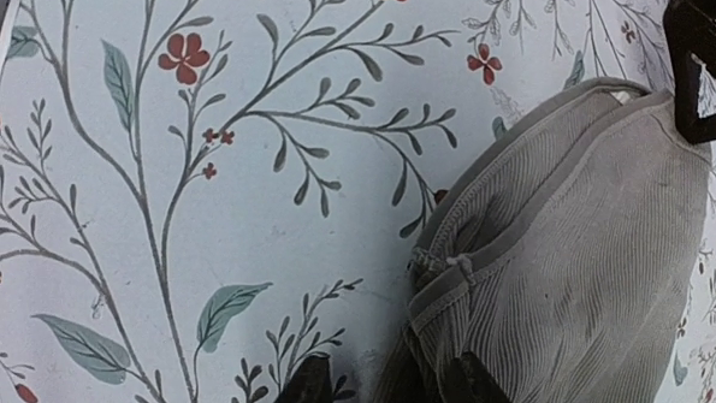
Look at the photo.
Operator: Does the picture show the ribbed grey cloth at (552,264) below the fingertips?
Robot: No.
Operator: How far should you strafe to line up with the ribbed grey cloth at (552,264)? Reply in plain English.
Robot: Best guess: 5.8 cm to the right.
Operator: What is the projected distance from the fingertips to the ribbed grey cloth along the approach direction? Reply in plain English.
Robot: Something like 4.2 cm.
